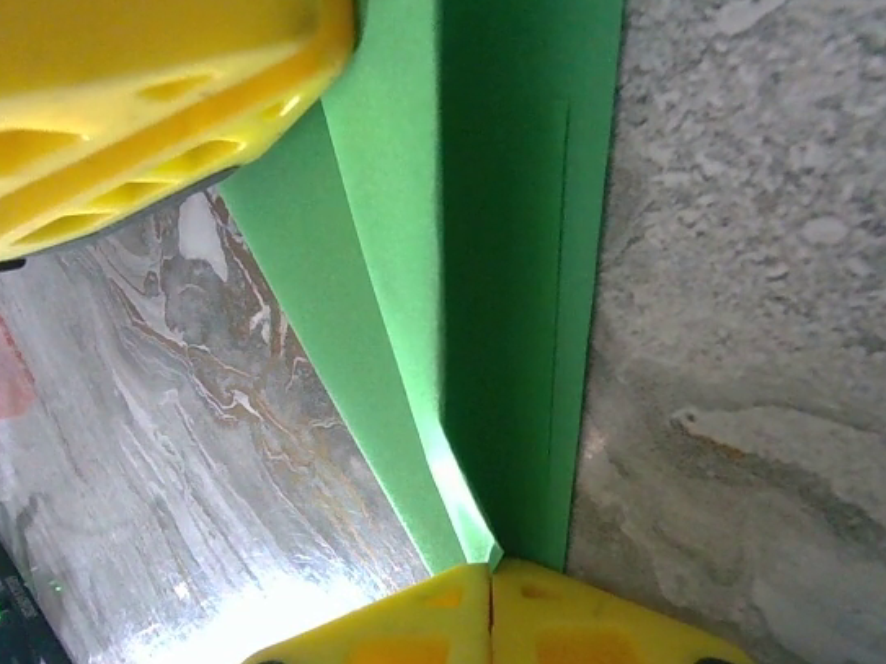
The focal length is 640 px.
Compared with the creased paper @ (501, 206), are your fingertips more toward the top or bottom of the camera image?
Bottom.
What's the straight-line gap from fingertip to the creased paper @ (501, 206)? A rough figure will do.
6 centimeters.
